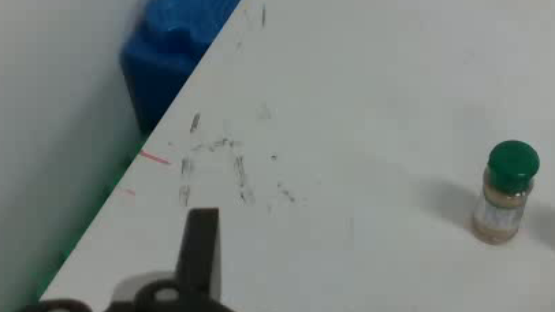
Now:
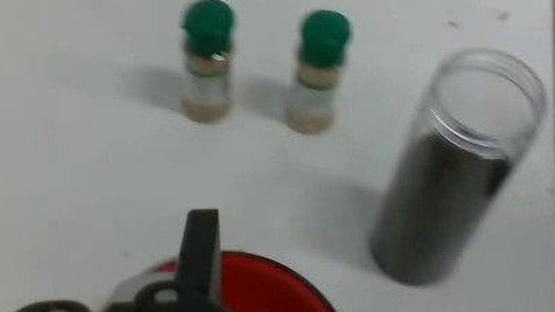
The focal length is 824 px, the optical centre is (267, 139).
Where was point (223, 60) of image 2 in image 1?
[520, 197]
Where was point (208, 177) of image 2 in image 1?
[489, 295]
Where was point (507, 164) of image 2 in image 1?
out of view
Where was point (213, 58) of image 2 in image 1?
[512, 195]
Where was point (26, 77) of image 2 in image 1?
[334, 175]
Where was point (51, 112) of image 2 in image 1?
[353, 211]
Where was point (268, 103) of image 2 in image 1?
[552, 231]
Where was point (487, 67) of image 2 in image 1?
out of view
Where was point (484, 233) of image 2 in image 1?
out of view
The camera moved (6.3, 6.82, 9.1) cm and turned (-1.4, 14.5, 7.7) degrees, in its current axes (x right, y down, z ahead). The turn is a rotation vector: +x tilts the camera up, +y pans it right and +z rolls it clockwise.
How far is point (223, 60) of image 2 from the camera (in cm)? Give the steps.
Match in image 1: (520, 197)
Lens distortion: small
With the camera's turn undone = (520, 197) rotated by (1.4, -14.5, -7.7) degrees = (308, 155)
Shift in y = 155 - 60 = 95 px
Pixels from centre = 155 - 139 = 16 px
Depth = (focal length × move down - pixels from centre × move ahead) / shift = (824 × 6.82 - 16 × 9.1) / 95 = (5619.68 - 145.6) / 95 = 5474.08 / 95 = 57.6 cm
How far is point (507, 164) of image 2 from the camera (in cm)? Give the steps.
Match in image 1: out of view, so can't triangulate
Estimated depth ≈ 44.6 cm
